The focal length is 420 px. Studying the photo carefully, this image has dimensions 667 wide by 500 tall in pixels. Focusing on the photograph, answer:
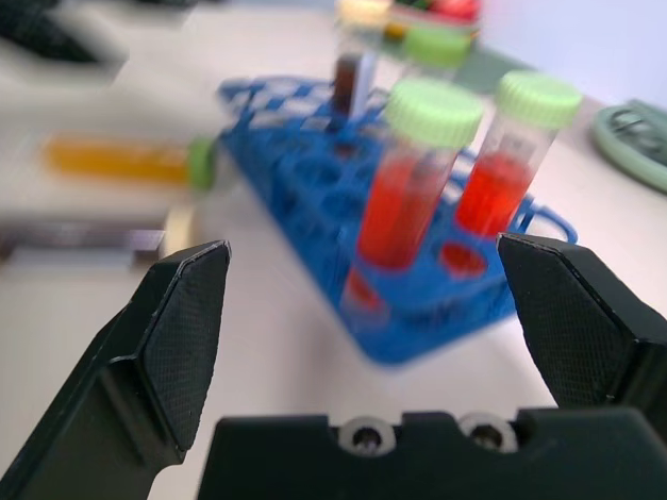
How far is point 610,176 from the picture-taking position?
399 millimetres

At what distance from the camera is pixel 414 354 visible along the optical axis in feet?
0.667

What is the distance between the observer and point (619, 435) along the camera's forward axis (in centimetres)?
4.4

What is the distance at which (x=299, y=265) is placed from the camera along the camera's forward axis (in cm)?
24.1

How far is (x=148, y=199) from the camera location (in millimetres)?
263

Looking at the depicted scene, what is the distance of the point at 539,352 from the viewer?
0.086m

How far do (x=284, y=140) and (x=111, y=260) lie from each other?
0.400 feet

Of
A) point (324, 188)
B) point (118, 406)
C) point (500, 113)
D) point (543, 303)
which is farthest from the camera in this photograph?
point (324, 188)

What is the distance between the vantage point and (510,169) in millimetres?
192

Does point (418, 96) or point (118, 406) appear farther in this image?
point (418, 96)

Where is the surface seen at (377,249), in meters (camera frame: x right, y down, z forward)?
(0.019, 0.000, 0.182)

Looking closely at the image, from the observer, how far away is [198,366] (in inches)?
3.10

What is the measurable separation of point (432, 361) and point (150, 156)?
20.4cm

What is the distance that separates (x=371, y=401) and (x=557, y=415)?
0.143 metres

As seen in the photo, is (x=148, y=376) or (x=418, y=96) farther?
(x=418, y=96)

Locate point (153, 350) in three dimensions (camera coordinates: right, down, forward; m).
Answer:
(-0.027, 0.015, 0.063)

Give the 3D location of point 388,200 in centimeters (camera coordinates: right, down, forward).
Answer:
(2.2, -2.0, 16.6)

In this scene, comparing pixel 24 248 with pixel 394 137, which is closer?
pixel 394 137

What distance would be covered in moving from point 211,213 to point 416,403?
16.5 centimetres

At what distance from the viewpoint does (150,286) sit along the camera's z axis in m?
0.072

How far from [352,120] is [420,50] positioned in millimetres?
97

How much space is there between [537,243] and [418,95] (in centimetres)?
8.0

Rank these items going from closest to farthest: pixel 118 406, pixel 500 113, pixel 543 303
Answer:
pixel 118 406, pixel 543 303, pixel 500 113
